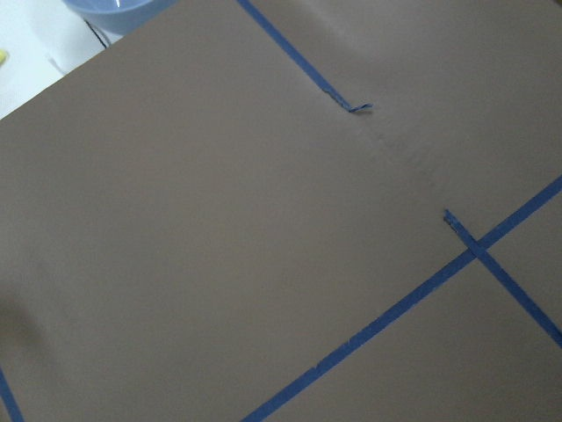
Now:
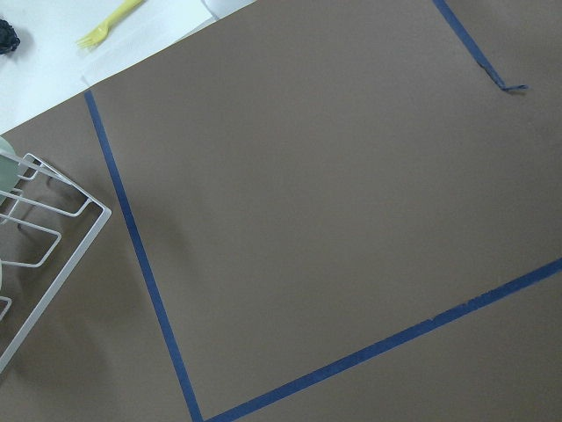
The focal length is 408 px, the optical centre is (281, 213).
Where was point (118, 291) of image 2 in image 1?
out of view
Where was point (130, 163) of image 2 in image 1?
out of view
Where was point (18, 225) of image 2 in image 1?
out of view
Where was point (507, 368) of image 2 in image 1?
[418, 366]
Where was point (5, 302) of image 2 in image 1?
out of view
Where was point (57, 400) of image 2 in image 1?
out of view
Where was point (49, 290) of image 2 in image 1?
out of view
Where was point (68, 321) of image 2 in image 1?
out of view
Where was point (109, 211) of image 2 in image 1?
out of view
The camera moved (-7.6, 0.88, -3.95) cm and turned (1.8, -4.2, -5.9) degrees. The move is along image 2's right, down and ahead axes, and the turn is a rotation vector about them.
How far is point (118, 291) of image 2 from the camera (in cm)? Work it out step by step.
Same point in image 1: out of view, so can't triangulate
Depth ≈ 42.7 cm
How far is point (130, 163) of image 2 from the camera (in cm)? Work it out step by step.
Same point in image 1: out of view, so can't triangulate
Depth ≈ 46.1 cm
